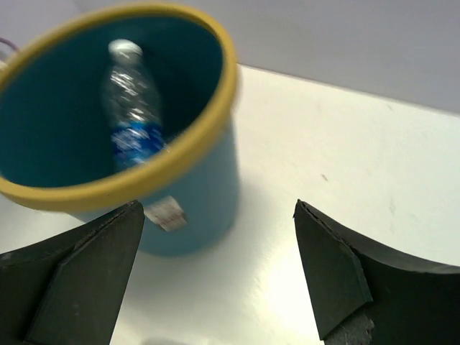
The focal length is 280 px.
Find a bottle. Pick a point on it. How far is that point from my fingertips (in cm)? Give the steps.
Where the fingertips would meet: pixel (218, 208), depth ≈ 14.9 cm
Bottle: pixel (131, 102), depth ≈ 31.8 cm
Forward = object depth − fingertip depth = 31.8 − 14.9 = 16.9 cm
Right of the fingertips ≈ -10.5 cm
Down from the fingertips ≈ -10.1 cm
Distance = √(forward² + right² + down²) = √(16.9² + (-10.5)² + (-10.1)²) = 22.3 cm
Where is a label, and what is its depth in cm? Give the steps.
Pixel: (167, 213)
Opposite edges: (152, 222), (181, 208)
Apparent size = √((181 − 152)² + (222 − 208)²) = 32 px
Actual size ≈ 3.0 cm
Depth = focal length × actual size ÷ apparent size = 280 × 3.0 ÷ 32 = 26.2 cm
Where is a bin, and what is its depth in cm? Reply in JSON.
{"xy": [58, 168], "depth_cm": 33.1}
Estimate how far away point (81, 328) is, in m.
0.089
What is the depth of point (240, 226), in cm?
45.4
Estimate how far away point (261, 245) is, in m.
0.434
